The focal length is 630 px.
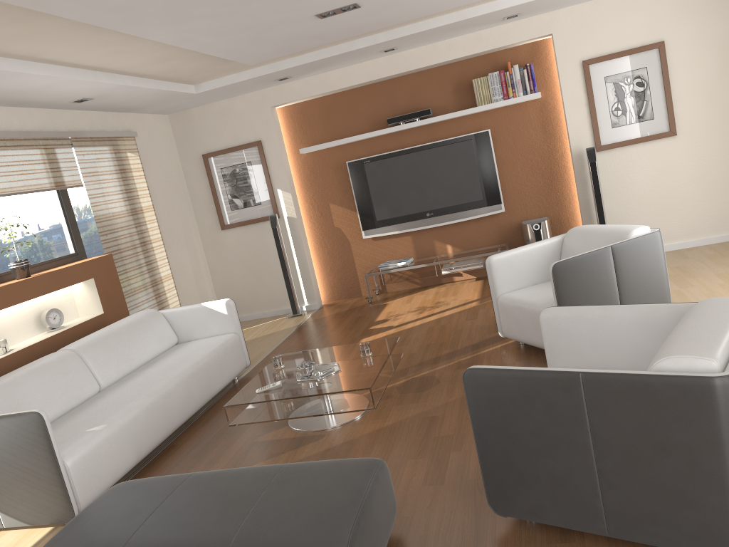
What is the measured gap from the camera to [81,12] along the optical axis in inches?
124

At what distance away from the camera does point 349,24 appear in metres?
4.73

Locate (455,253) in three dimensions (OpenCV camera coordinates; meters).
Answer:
(0.99, -0.21, 6.82)

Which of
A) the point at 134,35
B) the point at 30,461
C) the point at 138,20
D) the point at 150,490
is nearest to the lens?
the point at 150,490

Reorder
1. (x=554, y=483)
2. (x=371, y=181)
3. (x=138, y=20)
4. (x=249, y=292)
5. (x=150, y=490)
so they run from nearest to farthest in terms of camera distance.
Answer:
1. (x=554, y=483)
2. (x=150, y=490)
3. (x=138, y=20)
4. (x=371, y=181)
5. (x=249, y=292)

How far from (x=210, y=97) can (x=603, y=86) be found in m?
3.98

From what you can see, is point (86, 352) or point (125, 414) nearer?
point (125, 414)

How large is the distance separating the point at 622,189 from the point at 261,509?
5.23 metres

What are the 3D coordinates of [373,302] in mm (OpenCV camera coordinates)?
(98, 318, 6957)

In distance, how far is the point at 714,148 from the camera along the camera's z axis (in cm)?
601

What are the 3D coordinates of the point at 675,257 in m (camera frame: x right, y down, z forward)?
(2.94, -0.15, 5.97)

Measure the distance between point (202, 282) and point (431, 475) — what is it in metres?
4.93

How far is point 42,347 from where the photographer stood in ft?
15.5

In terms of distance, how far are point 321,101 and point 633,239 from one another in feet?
13.4

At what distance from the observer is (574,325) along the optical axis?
2.80m

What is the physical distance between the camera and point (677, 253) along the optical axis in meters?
6.12

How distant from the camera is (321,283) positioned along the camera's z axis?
7.48 m

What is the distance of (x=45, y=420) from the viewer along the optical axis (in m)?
3.10

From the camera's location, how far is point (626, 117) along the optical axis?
6118 millimetres

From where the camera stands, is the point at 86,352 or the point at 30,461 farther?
the point at 86,352

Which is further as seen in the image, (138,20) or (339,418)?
(339,418)

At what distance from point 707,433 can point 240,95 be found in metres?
6.10

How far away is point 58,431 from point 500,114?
507cm
